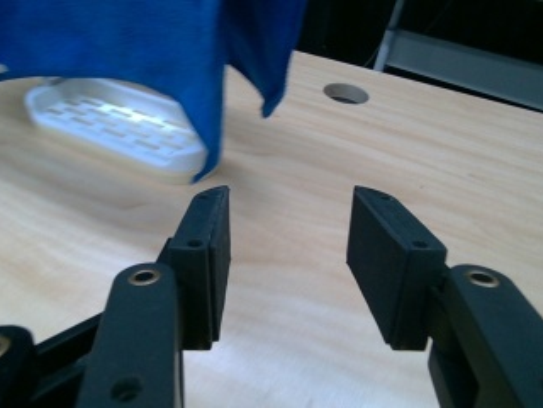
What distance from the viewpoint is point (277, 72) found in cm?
22.2

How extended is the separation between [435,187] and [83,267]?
0.255m

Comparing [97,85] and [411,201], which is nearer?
[411,201]

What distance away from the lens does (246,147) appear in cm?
30.6

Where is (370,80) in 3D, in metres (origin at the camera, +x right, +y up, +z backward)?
(0.116, 0.145, -0.436)

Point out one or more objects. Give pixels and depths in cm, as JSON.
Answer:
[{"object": "tray", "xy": [114, 128], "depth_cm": 28.5}]

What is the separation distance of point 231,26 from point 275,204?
11.8cm

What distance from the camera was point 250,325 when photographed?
0.187m

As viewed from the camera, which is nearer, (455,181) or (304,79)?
(455,181)

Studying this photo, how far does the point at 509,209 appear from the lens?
0.928 feet

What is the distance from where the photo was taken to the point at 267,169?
28.7 centimetres

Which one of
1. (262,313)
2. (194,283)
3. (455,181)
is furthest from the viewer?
(455,181)

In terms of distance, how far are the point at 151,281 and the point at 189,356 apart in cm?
11.9

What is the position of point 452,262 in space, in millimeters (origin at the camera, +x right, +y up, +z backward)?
(114, -37, -236)

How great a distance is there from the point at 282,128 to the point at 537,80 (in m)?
1.443

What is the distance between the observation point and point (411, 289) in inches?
3.01

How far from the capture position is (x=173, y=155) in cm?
24.9

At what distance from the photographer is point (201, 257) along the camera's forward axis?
73 millimetres
